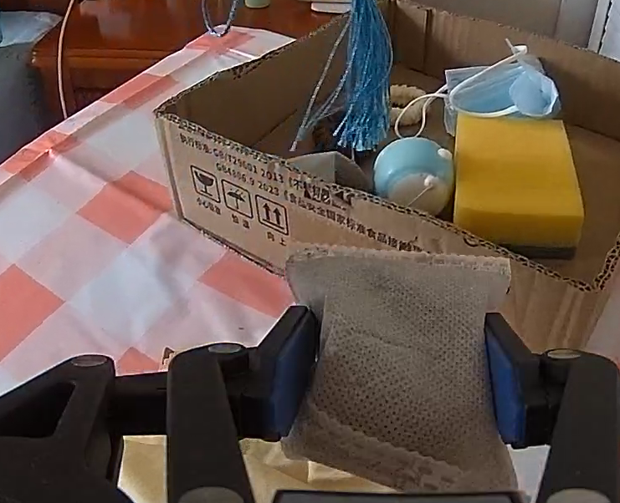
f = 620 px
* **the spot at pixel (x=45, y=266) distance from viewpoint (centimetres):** 36.5
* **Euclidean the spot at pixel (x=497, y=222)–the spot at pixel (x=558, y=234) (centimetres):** 3.4
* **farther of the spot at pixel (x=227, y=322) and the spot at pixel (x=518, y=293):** spot at pixel (x=227, y=322)
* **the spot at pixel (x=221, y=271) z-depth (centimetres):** 35.9
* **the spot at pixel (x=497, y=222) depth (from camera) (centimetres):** 31.8
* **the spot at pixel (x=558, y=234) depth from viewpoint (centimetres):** 31.2
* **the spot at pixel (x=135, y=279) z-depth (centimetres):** 35.5
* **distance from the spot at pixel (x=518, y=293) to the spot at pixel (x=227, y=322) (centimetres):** 15.5
